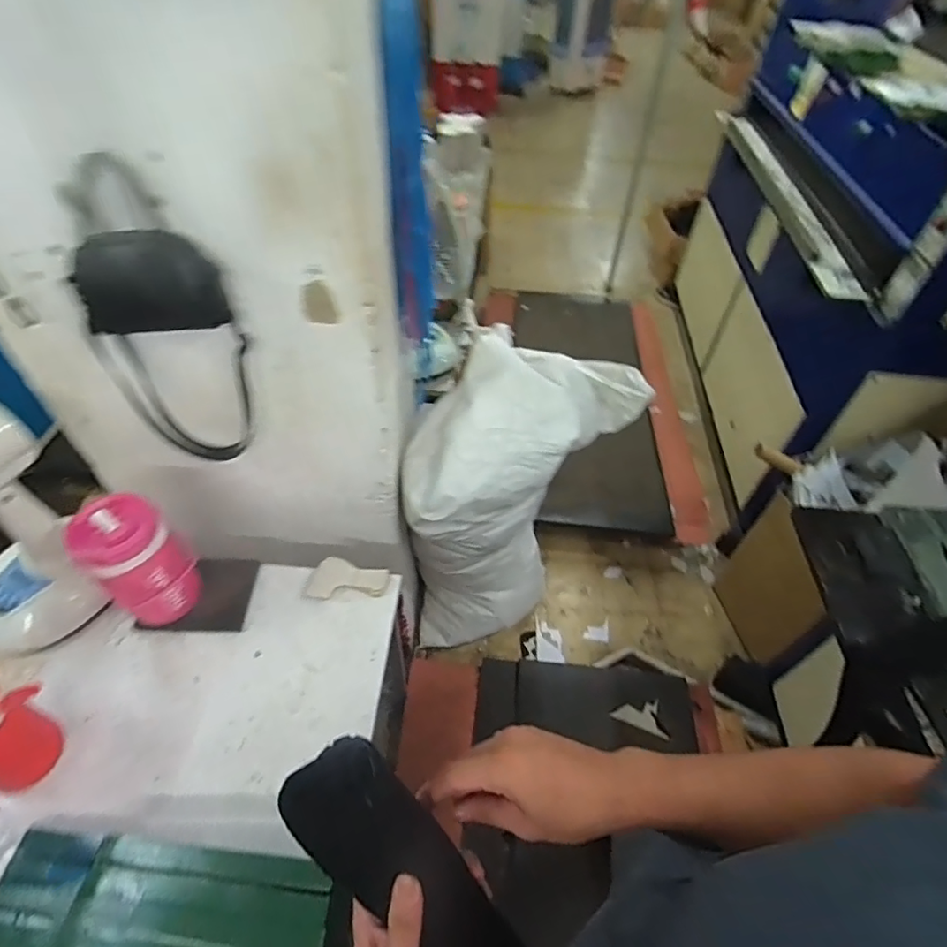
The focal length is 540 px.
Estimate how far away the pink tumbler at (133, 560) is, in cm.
100.3
